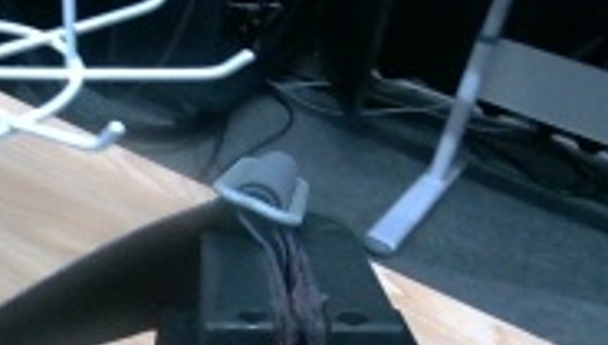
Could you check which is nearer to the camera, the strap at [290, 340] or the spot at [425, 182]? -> strap at [290, 340]
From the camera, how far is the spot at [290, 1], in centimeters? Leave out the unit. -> 197.1
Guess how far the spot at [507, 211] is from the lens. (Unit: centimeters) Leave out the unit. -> 179.1
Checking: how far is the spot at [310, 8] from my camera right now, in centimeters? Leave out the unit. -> 207.8
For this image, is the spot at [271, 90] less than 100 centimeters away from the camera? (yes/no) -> No
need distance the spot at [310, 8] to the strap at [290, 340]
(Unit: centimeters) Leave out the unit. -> 204.9
